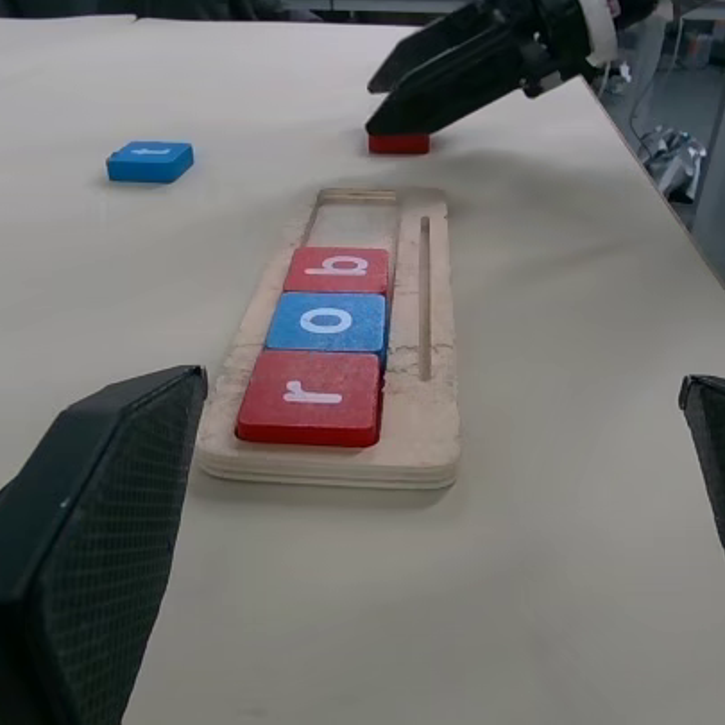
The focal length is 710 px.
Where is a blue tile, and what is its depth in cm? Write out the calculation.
Pixel: (310, 321)
Endpoints: (275, 316), (385, 328)
Apparent size = √((385 - 275)² + (328 - 316)²) = 111 px
Actual size ≈ 2.9 cm
Distance from the camera = focal length × actual size / apparent size = 710 × 2.9 / 111 = 18.5 cm
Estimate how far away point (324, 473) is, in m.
0.147
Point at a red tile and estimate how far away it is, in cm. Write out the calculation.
Pixel: (307, 400)
Endpoints: (245, 395), (377, 401)
Apparent size = √((377 - 245)² + (401 - 395)²) = 132 px
Actual size ≈ 2.9 cm
Distance from the camera = focal length × actual size / apparent size = 710 × 2.9 / 132 = 15.6 cm
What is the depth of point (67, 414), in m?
0.075
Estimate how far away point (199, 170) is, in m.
0.308
